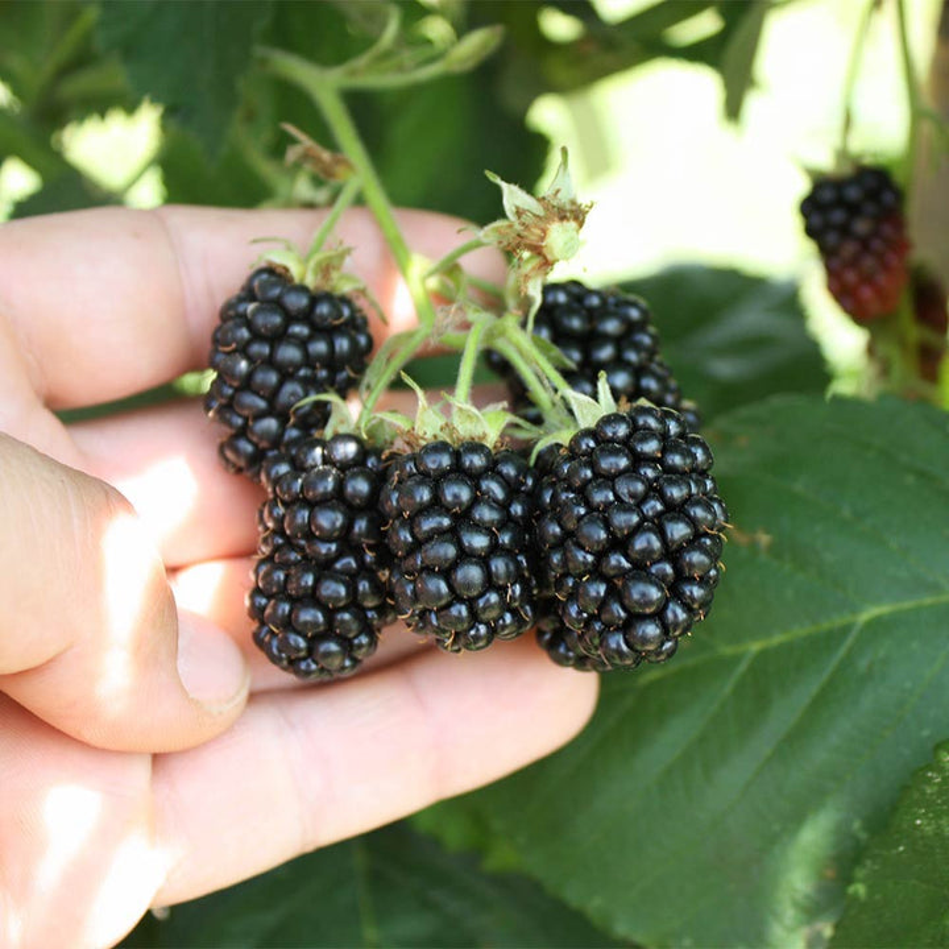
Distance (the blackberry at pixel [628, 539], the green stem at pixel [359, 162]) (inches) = 3
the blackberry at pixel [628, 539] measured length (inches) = 1
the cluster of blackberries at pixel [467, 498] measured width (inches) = 2
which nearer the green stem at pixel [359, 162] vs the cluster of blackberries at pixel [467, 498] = cluster of blackberries
